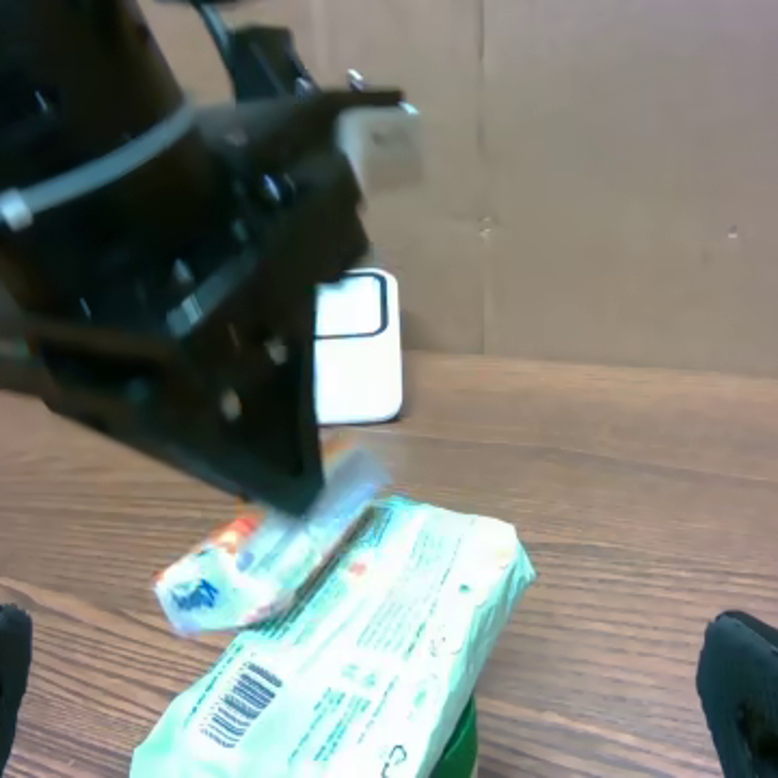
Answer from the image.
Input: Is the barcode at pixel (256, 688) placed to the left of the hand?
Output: Yes
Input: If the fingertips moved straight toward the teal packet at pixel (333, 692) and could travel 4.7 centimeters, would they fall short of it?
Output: Yes
